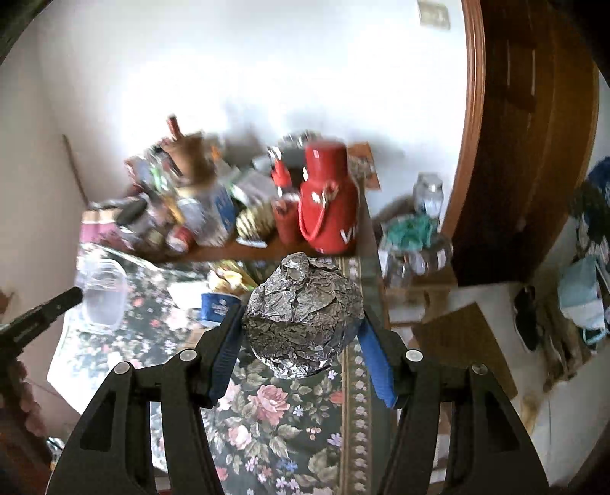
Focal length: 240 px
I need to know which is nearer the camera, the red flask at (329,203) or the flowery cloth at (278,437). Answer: The flowery cloth.
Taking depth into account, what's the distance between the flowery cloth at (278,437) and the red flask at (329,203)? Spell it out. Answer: Thirty-three centimetres.
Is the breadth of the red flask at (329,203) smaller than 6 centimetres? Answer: No.
